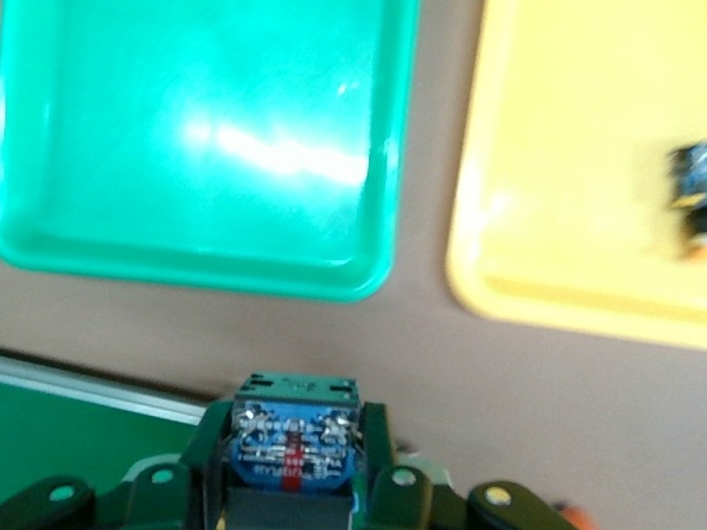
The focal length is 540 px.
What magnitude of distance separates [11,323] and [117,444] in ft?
0.423

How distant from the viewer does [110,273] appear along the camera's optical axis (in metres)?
0.328

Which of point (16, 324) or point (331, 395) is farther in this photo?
point (16, 324)

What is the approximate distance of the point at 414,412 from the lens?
370 millimetres

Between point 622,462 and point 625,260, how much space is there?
14.0cm

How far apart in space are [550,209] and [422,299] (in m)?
0.106

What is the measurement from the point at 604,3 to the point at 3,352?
463 millimetres

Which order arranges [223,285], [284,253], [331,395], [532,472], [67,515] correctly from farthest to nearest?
[532,472] > [284,253] > [223,285] > [331,395] > [67,515]

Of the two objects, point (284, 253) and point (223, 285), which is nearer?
point (223, 285)

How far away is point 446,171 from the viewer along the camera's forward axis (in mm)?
358

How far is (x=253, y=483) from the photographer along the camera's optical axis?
0.131m

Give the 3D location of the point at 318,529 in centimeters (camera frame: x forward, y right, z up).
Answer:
(12.7, -0.8, -6.1)

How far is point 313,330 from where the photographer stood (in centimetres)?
36.2

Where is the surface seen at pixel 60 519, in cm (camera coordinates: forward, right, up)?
(10.3, -5.6, -4.9)

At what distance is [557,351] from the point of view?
37.3 cm

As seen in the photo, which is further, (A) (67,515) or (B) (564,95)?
(B) (564,95)

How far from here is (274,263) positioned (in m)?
0.351

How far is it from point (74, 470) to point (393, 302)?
0.690 feet

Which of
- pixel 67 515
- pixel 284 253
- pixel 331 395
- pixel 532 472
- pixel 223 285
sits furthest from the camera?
pixel 532 472

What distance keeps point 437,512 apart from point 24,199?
0.329 metres

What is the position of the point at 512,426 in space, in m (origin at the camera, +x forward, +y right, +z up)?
(0.375, 0.109, -0.110)

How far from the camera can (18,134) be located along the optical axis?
0.324 meters

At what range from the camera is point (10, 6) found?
309 mm
